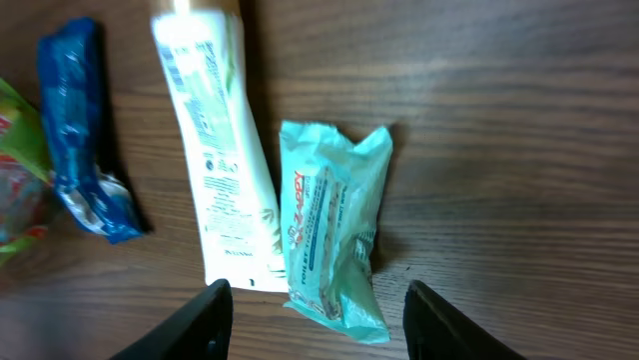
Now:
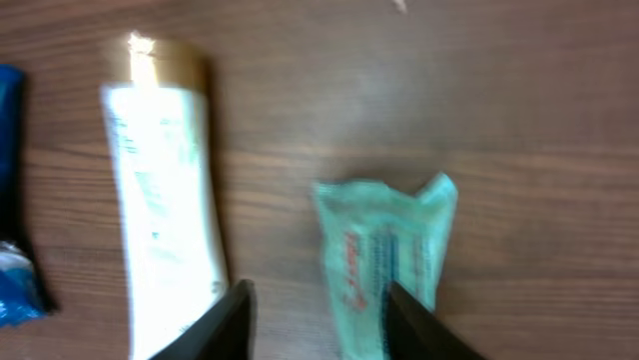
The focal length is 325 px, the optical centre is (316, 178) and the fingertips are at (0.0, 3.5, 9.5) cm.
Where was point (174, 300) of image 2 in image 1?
[231, 225]
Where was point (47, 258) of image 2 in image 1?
[139, 187]
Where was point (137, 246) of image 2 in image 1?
[196, 175]
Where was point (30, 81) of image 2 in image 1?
[104, 30]
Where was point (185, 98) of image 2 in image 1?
[216, 18]
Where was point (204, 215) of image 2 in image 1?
[247, 143]
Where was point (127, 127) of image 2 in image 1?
[172, 58]
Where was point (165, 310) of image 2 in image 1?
[225, 234]
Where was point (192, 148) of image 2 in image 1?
[228, 72]
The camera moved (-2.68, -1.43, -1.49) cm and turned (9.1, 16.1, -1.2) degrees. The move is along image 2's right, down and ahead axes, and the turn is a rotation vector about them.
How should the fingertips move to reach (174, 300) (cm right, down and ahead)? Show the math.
Same point in image 1: (231, 225)
Lens distortion: small
Corrected for the turn = (231, 225) rotated by (-9.1, -16.1, 1.2) degrees = (115, 286)
Parallax in x = 115 − 174 = -59 px
Pixels from centre = 115 − 316 = -201 px
Depth = (focal length × move right − pixels from centre × move ahead) / parallax = (325 × (-2.68) − (-201) × (-1.49)) / (-59) = (-871 − 299.49) / (-59) = -1170.49 / (-59) = 19.8 cm
Right of the camera ≈ -8.8 cm
Down from the camera ≈ 7.5 cm
From the fingertips = (right, down, depth) − fingertips = (-8.8, 7.5, 19.8) − (0.0, 3.5, 9.5) = (-8.8, 4.0, 10.3) cm
Between the fingers? no
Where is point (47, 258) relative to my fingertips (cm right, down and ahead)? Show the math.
Same point in image 1: (139, 187)
Lens distortion: small
Corrected for the turn = (139, 187) rotated by (-9.1, -16.1, 1.2) degrees = (-12, 242)
Parallax in x = -12 − 47 = -59 px
Pixels from centre = -12 − 316 = -328 px
Depth = (focal length × move right − pixels from centre × move ahead) / parallax = (325 × (-2.68) − (-328) × (-1.49)) / (-59) = (-871 − 488.72) / (-59) = -1359.72 / (-59) = 23.0 cm
Right of the camera ≈ -19.3 cm
Down from the camera ≈ 5.8 cm
From the fingertips = (right, down, depth) − fingertips = (-19.3, 5.8, 23.0) − (0.0, 3.5, 9.5) = (-19.3, 2.3, 13.5) cm
Between the fingers? no
